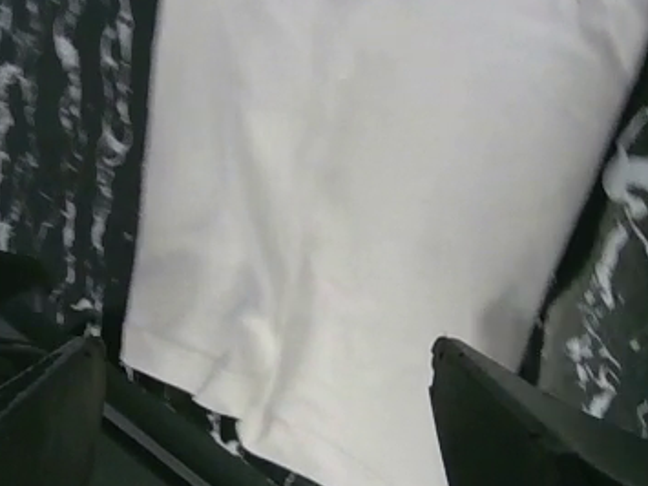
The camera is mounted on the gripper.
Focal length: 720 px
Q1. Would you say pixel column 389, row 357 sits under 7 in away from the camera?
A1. no

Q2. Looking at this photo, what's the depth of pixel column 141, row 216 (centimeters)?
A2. About 39.8 cm.

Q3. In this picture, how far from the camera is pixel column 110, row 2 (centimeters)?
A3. Pixel column 110, row 2 sits about 40.7 cm away.

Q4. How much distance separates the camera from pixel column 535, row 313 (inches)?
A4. The depth is 10.1 in.

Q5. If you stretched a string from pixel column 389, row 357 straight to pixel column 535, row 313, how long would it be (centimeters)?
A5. I get 5.7 cm.

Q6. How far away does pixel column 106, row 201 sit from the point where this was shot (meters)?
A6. 0.420 m, roughly.

